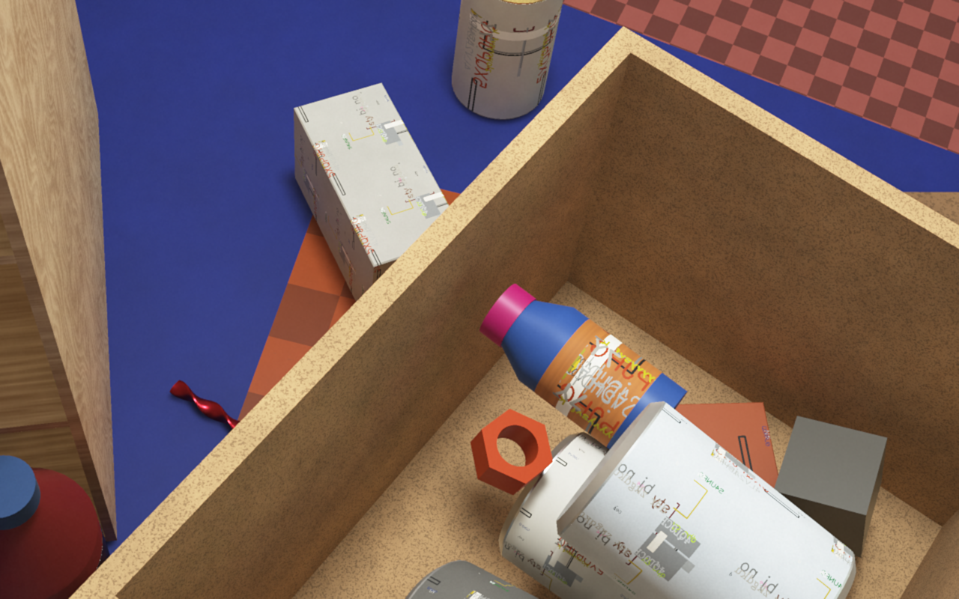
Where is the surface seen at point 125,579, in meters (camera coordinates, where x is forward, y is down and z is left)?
(0.547, 0.110, 0.139)

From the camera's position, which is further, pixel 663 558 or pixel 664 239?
pixel 664 239

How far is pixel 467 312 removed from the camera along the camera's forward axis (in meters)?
0.744

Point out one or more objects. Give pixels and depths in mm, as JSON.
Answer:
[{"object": "can", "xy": [697, 522], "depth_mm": 568}, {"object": "bottle", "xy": [576, 365], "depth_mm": 665}]

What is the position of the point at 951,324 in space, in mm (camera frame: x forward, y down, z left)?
(715, 13, -241)

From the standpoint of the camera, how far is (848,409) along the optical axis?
0.815m

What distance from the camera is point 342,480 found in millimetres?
723

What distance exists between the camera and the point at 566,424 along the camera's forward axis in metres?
0.850

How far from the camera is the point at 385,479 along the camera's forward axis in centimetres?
79.9

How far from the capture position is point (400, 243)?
2.703 ft

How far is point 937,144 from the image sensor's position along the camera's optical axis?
1888 mm

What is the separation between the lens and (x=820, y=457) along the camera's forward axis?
761 mm

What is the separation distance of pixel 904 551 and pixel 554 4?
0.399 metres

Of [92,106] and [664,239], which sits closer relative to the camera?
[664,239]

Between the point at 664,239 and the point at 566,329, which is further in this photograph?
the point at 664,239

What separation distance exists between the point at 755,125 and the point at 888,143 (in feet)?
1.095

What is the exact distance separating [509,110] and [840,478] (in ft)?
1.166

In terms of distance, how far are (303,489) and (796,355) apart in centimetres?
30.7
